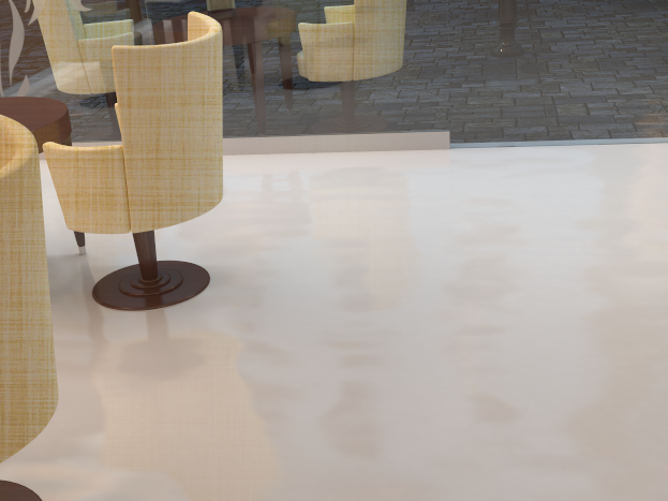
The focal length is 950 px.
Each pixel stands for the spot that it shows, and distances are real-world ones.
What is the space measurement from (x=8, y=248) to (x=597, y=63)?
3800 mm

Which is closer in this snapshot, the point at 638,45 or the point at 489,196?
the point at 489,196

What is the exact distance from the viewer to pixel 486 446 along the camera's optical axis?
2628 millimetres

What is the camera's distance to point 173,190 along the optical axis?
3.36 metres

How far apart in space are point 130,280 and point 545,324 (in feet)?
5.36

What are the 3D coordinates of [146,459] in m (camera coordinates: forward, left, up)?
(2.65, 0.53, -0.59)

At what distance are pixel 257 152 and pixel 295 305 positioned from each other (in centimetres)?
208

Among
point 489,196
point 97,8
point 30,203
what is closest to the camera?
point 30,203

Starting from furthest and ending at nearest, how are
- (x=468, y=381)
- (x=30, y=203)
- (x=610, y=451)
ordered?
1. (x=468, y=381)
2. (x=610, y=451)
3. (x=30, y=203)

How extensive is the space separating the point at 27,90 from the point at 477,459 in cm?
399

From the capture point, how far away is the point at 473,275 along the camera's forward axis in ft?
12.1

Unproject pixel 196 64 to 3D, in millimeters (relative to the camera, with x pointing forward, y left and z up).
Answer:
(3264, 472, 637)

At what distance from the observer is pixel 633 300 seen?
3.41 meters

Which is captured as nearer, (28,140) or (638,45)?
(28,140)

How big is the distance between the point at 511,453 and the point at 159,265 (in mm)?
1901

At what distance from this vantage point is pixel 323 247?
4070 mm

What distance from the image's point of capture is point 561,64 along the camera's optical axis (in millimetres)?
5038

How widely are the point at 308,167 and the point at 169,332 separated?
6.41ft

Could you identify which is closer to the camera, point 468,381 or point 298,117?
point 468,381

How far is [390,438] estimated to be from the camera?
106 inches

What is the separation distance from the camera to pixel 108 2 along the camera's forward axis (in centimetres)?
527

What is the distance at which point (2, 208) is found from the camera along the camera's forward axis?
1.89m

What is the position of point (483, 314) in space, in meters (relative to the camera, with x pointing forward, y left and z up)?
(3.38, -0.52, -0.23)
